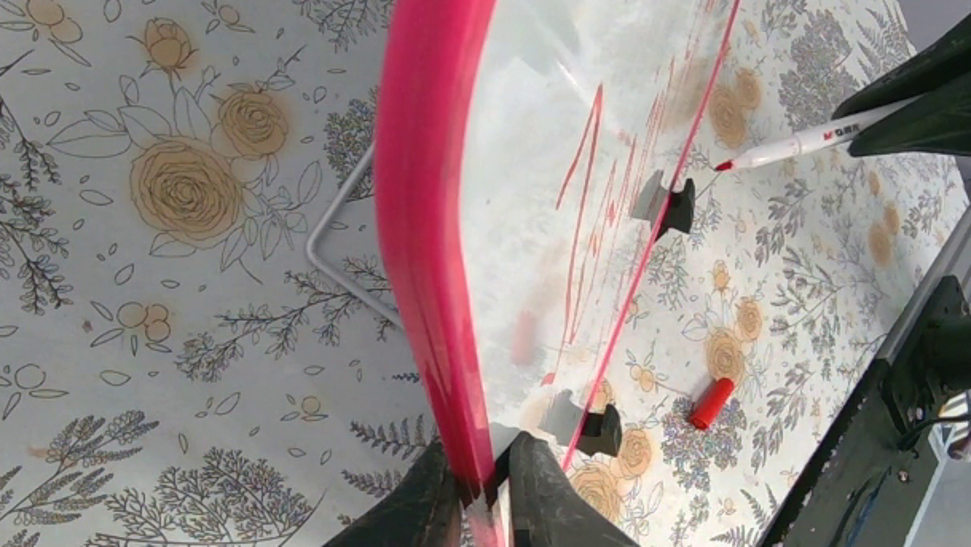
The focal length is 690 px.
Question: Determine whether the marker located at <839, 129> is positioned to the right of the gripper in the frame. (Y/N)
Answer: Y.

Question: Estimate how much forward motion is left before the fingertips come level with the marker located at <839, 129>. A rough figure will do. Write numbers in words.
Answer: Eighteen centimetres.

Question: Which way to the red cap located at <711, 401> from the tool tip, left or right?
Answer: Right.

Question: I need the approach-axis distance from the fingertips to the red cap located at <711, 401>. A rough figure will do. Write numbers in words.
Answer: Seventeen centimetres.

